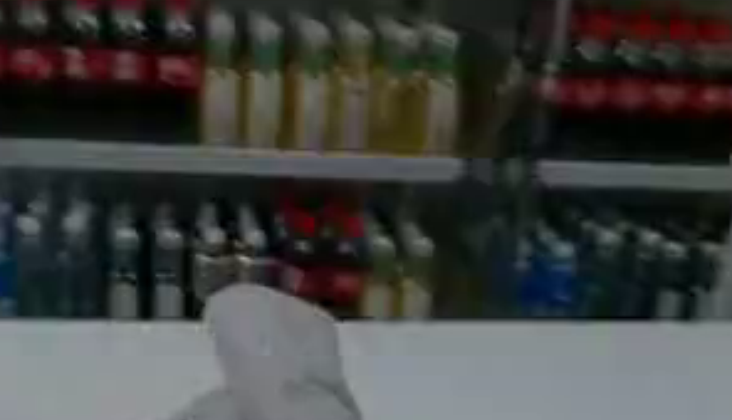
Q1. whats closer to the camera point column 651, row 213 or point column 570, row 55
A1. point column 570, row 55

Q2. Looking at this photo, would you say point column 137, row 408 is nearer to the camera than point column 114, row 18?
A2. Yes.

Q3. Compute the depth of point column 629, row 238 in camera coordinates. Report lengths in m.
A3. 1.55

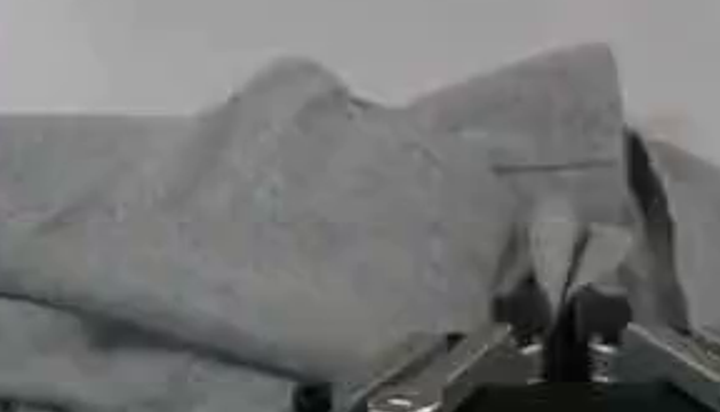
Q4. Looking at this photo, would you say point column 418, row 53 is nearer to the camera than point column 83, row 323?
A4. No.

Q5. Compute the depth of the fabric at column 231, row 213 in camera coordinates. Report lengths in m.
A5. 0.26

